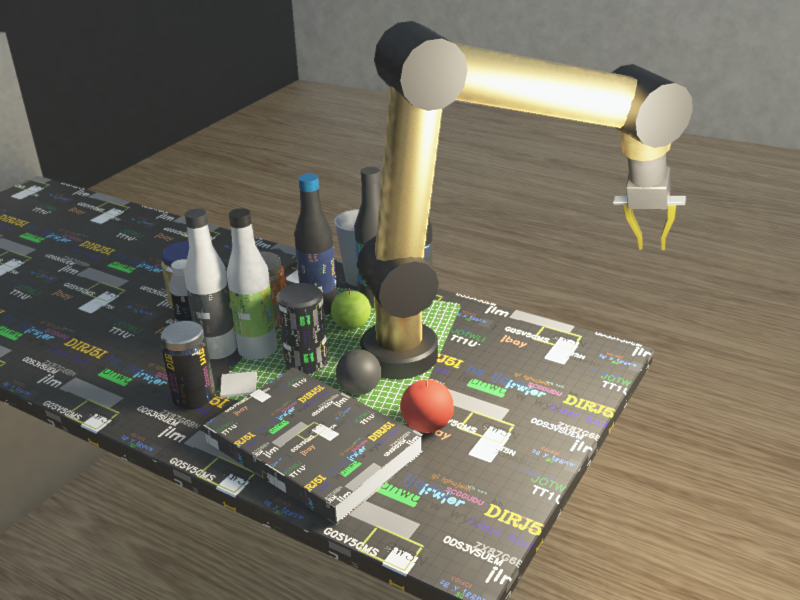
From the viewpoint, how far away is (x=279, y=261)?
4.455 ft

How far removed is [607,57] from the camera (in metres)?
4.275

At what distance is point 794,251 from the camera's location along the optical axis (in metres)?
3.232

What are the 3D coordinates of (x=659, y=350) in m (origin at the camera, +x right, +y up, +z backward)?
(0.809, -0.157, -2.714)

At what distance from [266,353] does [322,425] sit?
0.743 ft

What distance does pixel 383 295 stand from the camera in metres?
1.189

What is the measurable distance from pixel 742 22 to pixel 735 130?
504 millimetres

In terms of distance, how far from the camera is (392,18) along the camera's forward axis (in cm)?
471.4

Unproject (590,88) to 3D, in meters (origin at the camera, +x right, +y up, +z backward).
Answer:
(0.248, 0.275, -1.132)

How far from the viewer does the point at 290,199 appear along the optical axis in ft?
12.278

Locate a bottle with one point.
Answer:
[208, 288]

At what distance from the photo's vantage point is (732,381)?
2.569 meters

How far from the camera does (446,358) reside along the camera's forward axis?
131.0 cm

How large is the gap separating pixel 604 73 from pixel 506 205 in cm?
249.0

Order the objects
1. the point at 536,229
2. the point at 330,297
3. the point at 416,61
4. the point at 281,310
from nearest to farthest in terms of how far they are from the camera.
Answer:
1. the point at 416,61
2. the point at 281,310
3. the point at 330,297
4. the point at 536,229

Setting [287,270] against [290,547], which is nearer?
[287,270]

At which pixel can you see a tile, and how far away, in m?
(238, 384), 1.261 m

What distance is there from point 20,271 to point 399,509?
919mm
